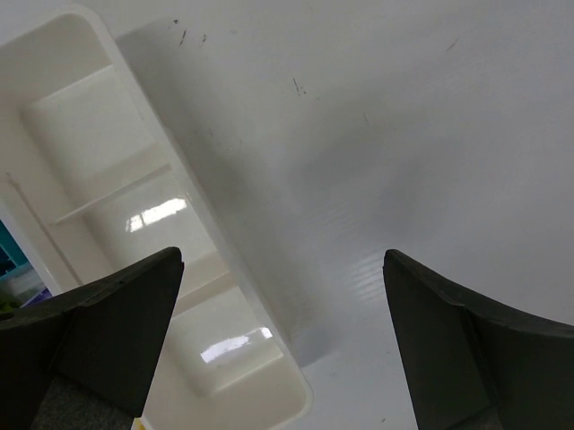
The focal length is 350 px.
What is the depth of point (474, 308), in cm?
8.3
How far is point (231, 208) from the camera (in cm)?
25.8
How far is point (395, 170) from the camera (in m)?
0.27
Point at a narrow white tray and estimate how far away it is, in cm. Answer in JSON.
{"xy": [92, 219], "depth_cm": 24.4}
